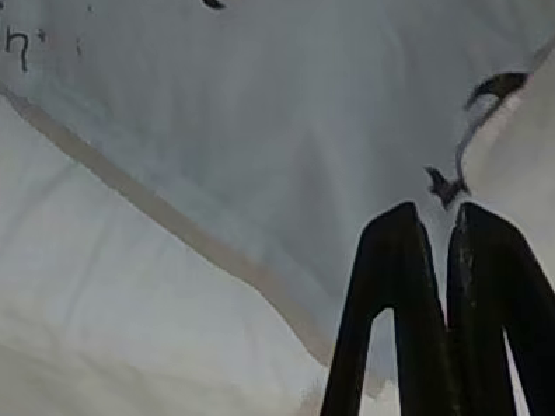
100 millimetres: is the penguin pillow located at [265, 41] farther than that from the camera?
Yes.

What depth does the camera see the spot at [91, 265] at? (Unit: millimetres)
419

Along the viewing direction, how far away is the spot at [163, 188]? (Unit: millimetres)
354

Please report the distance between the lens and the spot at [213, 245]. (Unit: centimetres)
40.6

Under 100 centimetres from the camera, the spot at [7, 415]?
Yes.

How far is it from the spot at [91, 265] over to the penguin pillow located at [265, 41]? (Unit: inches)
5.7

